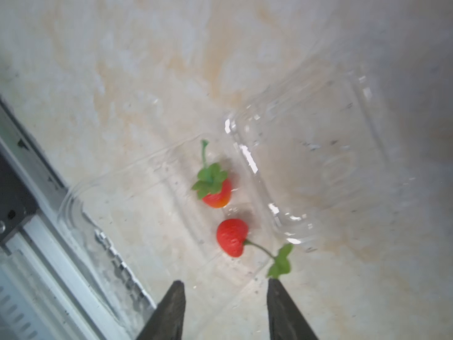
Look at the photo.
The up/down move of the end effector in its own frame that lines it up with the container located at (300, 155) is 0.9 inches up.
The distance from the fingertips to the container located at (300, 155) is 3.8 inches.
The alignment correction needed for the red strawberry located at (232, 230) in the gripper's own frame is 0.1 inches to the right and 1.0 inches down.
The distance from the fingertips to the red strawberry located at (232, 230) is 2.4 inches.
